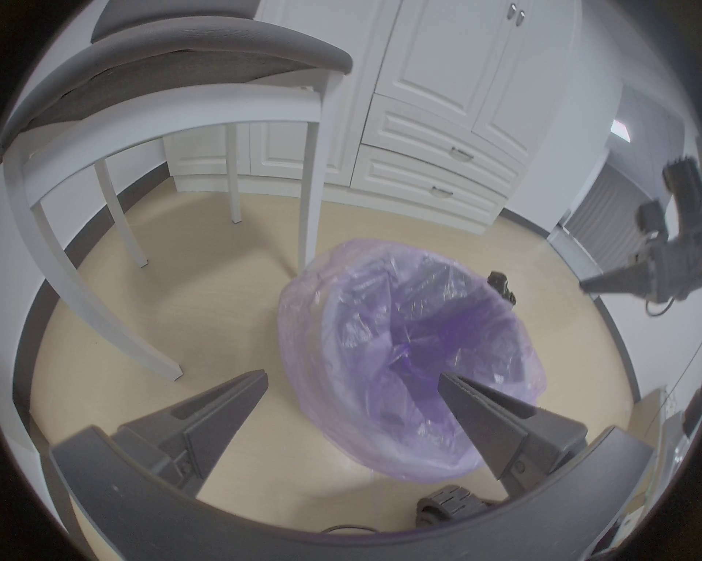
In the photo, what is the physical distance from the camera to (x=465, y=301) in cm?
23.2

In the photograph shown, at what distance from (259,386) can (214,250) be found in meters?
0.54

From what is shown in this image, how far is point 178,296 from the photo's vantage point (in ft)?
1.16

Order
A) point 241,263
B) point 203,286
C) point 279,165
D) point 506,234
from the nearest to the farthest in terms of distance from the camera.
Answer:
point 203,286, point 241,263, point 279,165, point 506,234

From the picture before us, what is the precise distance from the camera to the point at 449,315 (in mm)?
244

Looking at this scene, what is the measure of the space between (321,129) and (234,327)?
1.260ft

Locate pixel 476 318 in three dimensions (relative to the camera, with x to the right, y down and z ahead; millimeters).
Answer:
(178, 52, 233)

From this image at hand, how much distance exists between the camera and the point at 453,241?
79.3 centimetres

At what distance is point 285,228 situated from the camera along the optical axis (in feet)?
1.96

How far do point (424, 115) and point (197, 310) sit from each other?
0.89 metres

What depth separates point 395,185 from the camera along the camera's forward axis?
0.72 metres

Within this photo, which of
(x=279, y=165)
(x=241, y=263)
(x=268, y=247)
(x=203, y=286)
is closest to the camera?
(x=203, y=286)

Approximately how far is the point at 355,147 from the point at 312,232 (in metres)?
0.49

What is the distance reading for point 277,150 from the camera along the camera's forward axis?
58.3cm

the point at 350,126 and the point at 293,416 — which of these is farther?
the point at 350,126

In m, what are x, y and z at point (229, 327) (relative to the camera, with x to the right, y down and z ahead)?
(-0.251, 0.095, 0.346)

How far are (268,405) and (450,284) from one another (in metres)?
0.35

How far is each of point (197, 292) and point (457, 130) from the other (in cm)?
97.7

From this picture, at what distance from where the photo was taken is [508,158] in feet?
1.92

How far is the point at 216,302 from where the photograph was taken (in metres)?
0.37

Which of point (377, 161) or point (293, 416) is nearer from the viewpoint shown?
point (293, 416)

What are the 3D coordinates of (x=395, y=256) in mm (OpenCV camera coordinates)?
(51, -29, 208)
